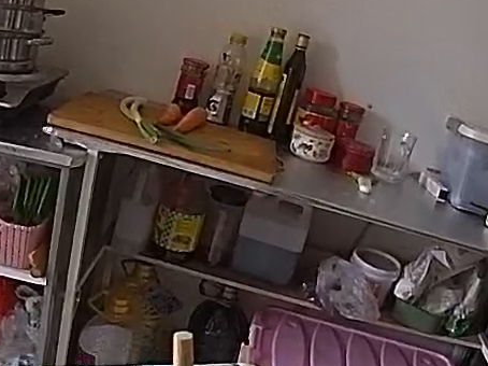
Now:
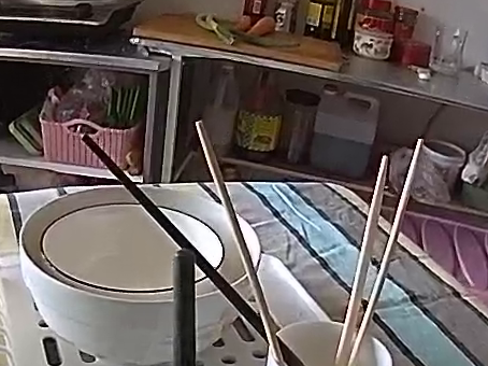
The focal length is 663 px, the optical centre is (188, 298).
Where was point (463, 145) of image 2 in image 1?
[399, 257]
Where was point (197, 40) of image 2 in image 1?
[116, 134]
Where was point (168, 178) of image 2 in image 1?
[73, 284]
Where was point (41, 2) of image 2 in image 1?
out of view
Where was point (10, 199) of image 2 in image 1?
out of view
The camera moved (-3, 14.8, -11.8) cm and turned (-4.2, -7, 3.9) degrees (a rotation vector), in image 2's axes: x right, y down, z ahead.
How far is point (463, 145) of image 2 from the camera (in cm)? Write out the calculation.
In image 1: (399, 257)
Lens distortion: too large to triangulate
Estimated depth: about 170.0 cm
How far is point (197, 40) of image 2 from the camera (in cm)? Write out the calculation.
In image 1: (116, 134)
Lens distortion: too large to triangulate
Estimated depth: about 130.1 cm
